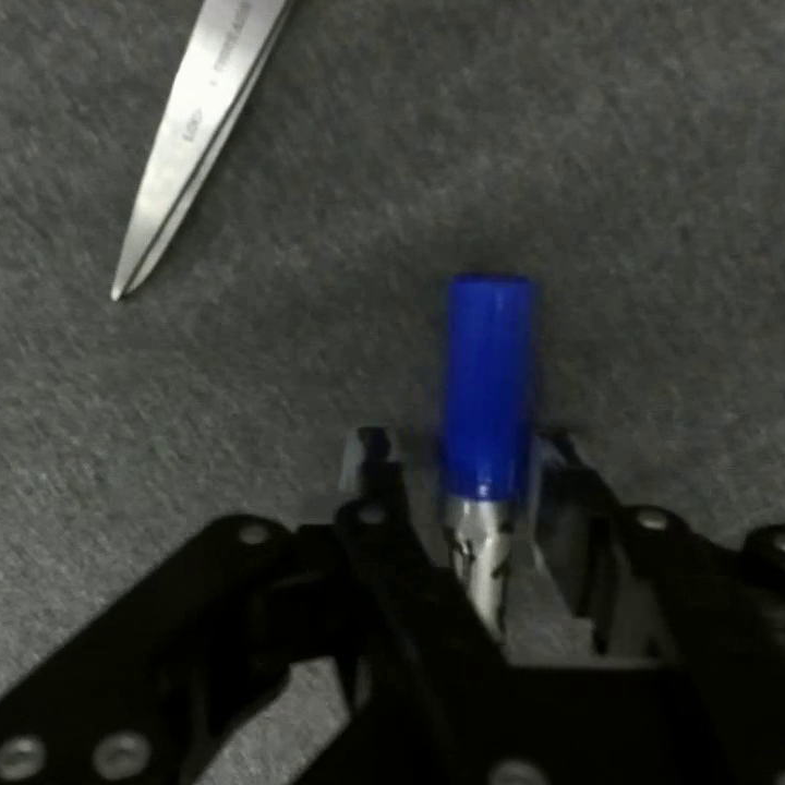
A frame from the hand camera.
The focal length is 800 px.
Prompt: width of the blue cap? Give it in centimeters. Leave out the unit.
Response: 1.7

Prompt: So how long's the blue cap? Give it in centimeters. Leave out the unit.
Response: 4.5

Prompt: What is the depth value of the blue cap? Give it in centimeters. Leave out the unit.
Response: 15.4

